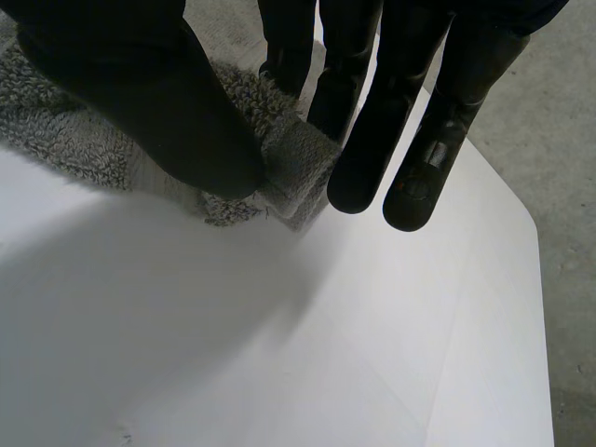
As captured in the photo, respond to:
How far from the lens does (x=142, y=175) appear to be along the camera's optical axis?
0.535ft

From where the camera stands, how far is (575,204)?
59.4cm

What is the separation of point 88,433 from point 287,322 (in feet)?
0.300

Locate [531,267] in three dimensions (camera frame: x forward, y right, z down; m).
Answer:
(0.479, 0.311, 0.062)

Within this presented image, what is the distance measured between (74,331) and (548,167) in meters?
0.686

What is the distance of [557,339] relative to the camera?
0.703 metres

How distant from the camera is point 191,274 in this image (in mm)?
160

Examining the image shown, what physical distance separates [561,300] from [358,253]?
0.629 metres

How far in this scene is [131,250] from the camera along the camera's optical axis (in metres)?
0.148

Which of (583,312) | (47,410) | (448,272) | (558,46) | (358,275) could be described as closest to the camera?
(47,410)

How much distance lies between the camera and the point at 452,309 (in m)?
0.285

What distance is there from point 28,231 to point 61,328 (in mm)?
37

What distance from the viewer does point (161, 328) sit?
0.462 feet

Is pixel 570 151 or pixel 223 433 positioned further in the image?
pixel 570 151

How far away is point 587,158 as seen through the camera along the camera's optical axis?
0.561 metres

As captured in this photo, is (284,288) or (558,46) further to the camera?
(558,46)

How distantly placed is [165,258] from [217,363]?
1.92 inches

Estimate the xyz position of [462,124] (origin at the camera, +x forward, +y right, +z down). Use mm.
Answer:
(117, 54, -31)

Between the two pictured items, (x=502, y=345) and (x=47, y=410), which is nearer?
(x=47, y=410)

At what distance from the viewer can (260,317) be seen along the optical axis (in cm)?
17.2

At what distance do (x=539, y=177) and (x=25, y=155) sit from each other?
68.9 cm

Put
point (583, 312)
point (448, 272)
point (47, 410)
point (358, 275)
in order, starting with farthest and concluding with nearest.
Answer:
point (583, 312) > point (448, 272) > point (358, 275) > point (47, 410)

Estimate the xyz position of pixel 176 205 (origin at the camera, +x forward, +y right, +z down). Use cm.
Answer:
(17.3, -5.6, -0.7)
